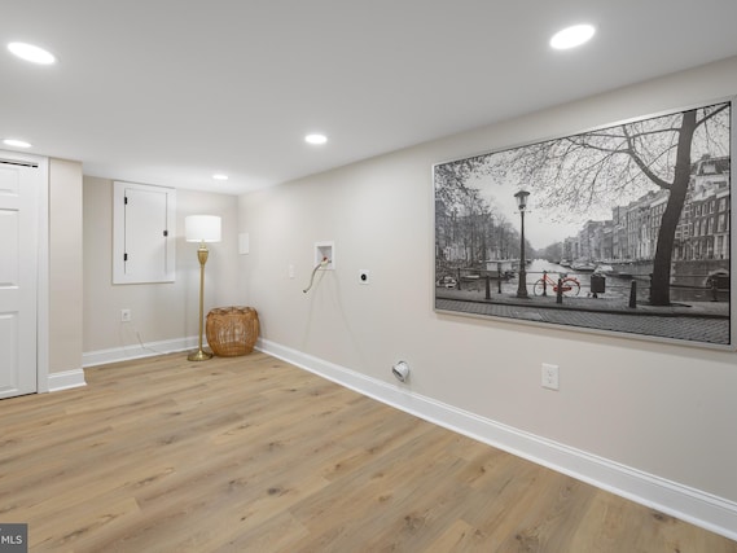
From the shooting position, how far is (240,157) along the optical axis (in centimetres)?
302

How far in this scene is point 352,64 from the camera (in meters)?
1.62

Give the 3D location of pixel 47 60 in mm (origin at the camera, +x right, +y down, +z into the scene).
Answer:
(-1408, -947, 1513)

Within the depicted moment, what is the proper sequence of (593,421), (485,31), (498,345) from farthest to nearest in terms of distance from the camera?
(498,345)
(593,421)
(485,31)

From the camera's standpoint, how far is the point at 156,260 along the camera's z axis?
13.6 feet

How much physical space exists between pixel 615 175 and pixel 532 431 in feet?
4.90

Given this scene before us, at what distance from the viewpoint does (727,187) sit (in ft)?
5.23

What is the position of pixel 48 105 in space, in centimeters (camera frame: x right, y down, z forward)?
(-181, -97, 196)

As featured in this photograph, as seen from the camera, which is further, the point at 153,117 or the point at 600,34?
the point at 153,117

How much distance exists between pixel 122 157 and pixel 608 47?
343 cm

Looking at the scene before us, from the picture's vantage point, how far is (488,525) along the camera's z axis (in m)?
1.64

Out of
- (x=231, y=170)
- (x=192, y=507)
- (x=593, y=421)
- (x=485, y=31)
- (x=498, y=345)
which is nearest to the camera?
(x=485, y=31)

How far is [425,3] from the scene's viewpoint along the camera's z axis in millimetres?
1249

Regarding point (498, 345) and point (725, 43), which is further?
point (498, 345)

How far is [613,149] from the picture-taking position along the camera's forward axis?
6.18 ft

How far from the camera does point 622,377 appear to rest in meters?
1.89

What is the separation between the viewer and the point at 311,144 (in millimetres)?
2703

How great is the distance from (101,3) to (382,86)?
1172mm

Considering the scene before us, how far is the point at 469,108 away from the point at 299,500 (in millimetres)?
2291

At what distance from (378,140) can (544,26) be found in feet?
4.57

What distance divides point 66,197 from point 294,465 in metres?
3.04

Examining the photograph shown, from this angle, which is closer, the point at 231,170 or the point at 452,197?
the point at 452,197

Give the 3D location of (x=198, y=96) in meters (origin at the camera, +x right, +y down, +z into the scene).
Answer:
(-0.92, -0.97, 1.90)
